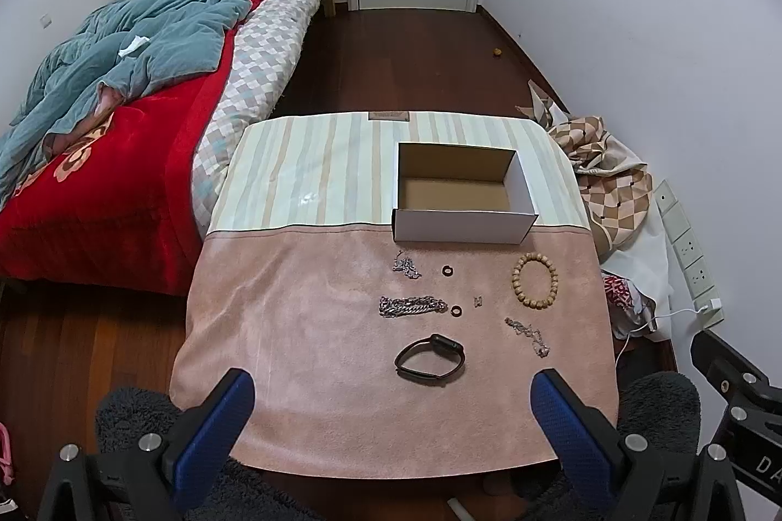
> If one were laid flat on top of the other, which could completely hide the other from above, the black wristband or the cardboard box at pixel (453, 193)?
The cardboard box
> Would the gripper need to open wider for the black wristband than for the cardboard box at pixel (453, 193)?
No
